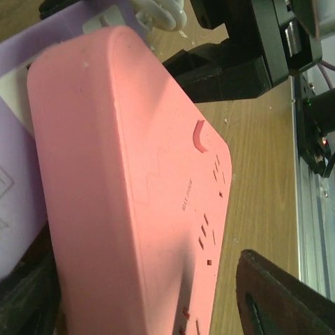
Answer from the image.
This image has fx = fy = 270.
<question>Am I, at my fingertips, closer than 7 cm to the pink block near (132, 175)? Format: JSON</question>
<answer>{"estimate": true}</answer>
